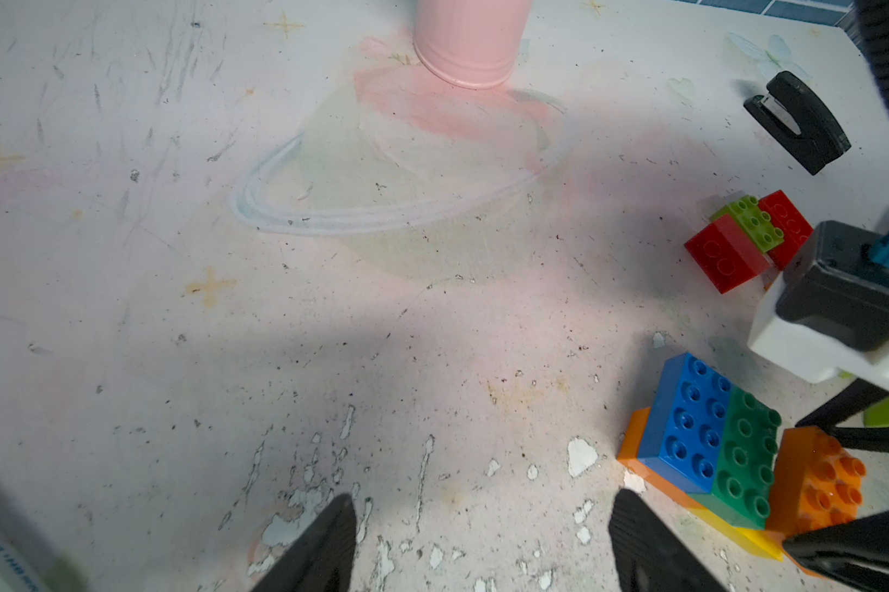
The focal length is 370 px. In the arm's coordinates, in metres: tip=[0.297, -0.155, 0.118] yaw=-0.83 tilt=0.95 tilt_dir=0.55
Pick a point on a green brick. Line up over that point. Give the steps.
Green brick: pixel (737, 500)
Where the gripper would land: (429, 487)
Gap right in the picture ≈ 0.152 m
Gap up in the picture ≈ -0.007 m
Picture right, in the arm's axes = (cos(yaw), sin(yaw)) = (cos(-0.83), sin(-0.83)) = (0.675, -0.738)
Picture up, in the arm's axes = (-sin(yaw), cos(yaw)) = (0.738, 0.675)
Move = gap right × picture right + gap up × picture up = 0.152 × (0.675, -0.738) + (-0.007) × (0.738, 0.675) = (0.097, -0.117) m
New position = tip + move = (0.297, -0.155) + (0.097, -0.117) = (0.394, -0.272) m
Length of the move = √(0.097² + (-0.117)²) = 0.152 m
Already lined up (within 0.02 m)? 0.152 ≥ 0.02, so no
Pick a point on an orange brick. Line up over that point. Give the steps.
Orange brick: pixel (814, 495)
Where the gripper would land: (429, 487)
Gap right in the picture ≈ 0.179 m
Gap up in the picture ≈ -0.003 m
Picture right, in the arm's axes = (cos(yaw), sin(yaw)) = (cos(-0.83), sin(-0.83)) = (0.675, -0.738)
Picture up, in the arm's axes = (-sin(yaw), cos(yaw)) = (0.738, 0.675)
Move = gap right × picture right + gap up × picture up = 0.179 × (0.675, -0.738) + (-0.003) × (0.738, 0.675) = (0.119, -0.134) m
New position = tip + move = (0.297, -0.155) + (0.119, -0.134) = (0.416, -0.289) m
Length of the move = √(0.119² + (-0.134)²) = 0.179 m
Already lined up (within 0.02 m)? 0.179 ≥ 0.02, so no
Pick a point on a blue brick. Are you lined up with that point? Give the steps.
Blue brick: pixel (679, 445)
Where the gripper would land: (429, 487)
Gap right in the picture ≈ 0.122 m
Gap up in the picture ≈ 0.017 m
Picture right, in the arm's axes = (cos(yaw), sin(yaw)) = (cos(-0.83), sin(-0.83)) = (0.675, -0.738)
Picture up, in the arm's axes = (-sin(yaw), cos(yaw)) = (0.738, 0.675)
Move = gap right × picture right + gap up × picture up = 0.122 × (0.675, -0.738) + 0.017 × (0.738, 0.675) = (0.095, -0.079) m
New position = tip + move = (0.297, -0.155) + (0.095, -0.079) = (0.392, -0.234) m
Length of the move = √(0.095² + (-0.079)²) = 0.124 m
Lined up (within 0.02 m)? 0.124 ≥ 0.02, so no
